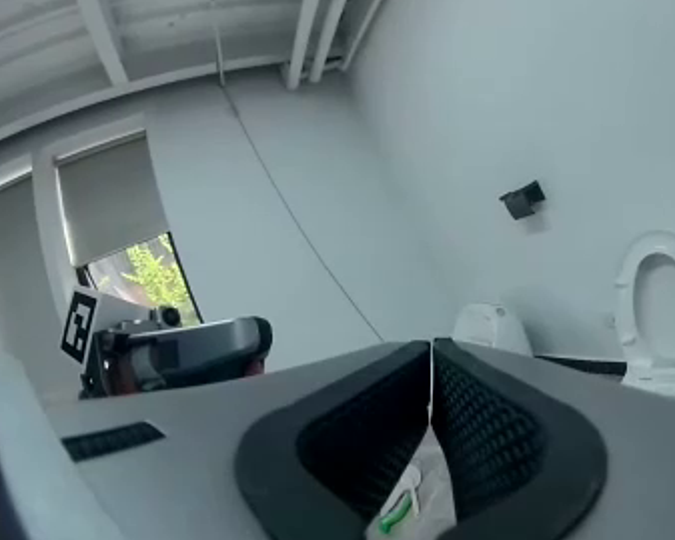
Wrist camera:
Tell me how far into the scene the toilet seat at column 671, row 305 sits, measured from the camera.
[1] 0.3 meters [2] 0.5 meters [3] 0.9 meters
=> 2
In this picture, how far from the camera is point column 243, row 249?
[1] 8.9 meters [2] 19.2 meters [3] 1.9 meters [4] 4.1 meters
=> 3
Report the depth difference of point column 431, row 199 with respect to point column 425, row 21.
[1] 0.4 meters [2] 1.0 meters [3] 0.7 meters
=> 3
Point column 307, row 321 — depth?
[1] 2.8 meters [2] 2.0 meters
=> 2
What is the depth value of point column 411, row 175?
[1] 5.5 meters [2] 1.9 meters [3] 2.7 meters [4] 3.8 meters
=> 2
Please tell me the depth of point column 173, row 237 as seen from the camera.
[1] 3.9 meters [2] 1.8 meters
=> 2
